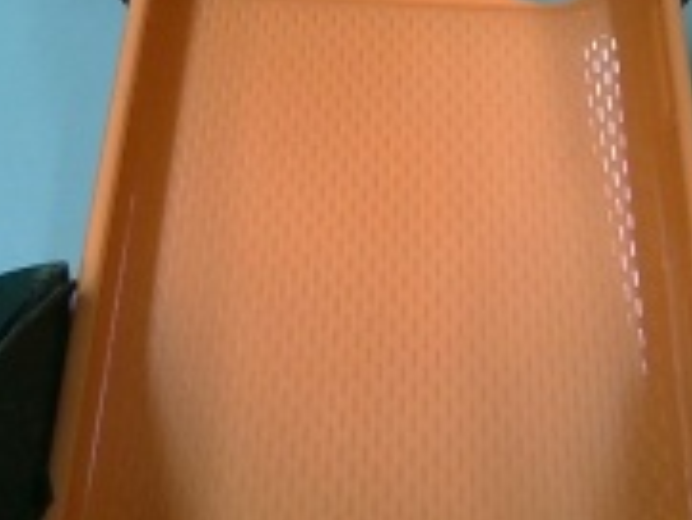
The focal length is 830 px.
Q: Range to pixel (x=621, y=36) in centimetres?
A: 10.8
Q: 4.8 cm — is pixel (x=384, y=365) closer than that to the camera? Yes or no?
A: No
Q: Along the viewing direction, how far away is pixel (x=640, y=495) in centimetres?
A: 8.7
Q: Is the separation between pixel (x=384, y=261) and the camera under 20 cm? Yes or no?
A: Yes
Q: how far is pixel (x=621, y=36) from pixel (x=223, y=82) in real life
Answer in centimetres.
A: 5.1
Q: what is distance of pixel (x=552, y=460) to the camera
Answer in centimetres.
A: 8.8
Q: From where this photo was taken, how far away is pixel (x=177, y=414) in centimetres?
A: 9.0
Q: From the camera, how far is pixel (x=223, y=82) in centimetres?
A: 10.4
